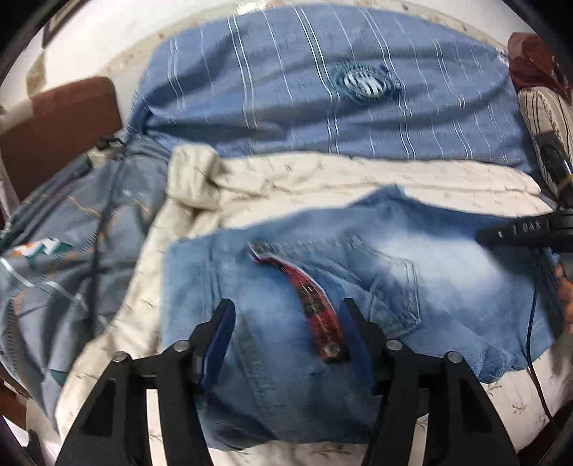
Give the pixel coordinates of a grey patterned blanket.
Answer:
(54,250)

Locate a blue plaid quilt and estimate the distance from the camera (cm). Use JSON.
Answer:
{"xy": [322, 89], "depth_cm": 33.4}

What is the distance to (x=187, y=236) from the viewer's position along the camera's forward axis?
10.88 inches

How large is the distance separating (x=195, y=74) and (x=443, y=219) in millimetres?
522

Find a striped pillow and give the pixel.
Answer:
[548, 110]

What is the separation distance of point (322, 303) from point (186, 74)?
0.504 metres

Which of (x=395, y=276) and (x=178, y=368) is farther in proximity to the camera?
(x=395, y=276)

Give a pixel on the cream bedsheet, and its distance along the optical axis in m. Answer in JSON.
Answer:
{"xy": [322, 179], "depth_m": 0.354}

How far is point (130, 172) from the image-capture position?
12.67 inches

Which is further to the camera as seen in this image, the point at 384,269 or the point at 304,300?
the point at 384,269

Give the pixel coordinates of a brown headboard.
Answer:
[54, 132]

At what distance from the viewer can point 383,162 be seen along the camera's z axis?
364mm

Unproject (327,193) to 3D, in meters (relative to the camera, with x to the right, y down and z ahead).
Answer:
(0.064, -0.080, 0.325)

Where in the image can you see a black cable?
(97, 250)

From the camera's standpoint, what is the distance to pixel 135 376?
5.7cm

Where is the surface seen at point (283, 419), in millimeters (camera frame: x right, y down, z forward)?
(-1, 86, 85)

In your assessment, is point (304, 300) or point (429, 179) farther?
point (429, 179)

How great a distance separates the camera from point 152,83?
32.1cm

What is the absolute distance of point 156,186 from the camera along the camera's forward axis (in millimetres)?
326

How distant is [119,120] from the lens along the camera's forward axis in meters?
0.609

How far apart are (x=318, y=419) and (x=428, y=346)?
0.091m

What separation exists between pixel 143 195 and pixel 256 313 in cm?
26.5

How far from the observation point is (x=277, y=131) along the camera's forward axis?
377 millimetres
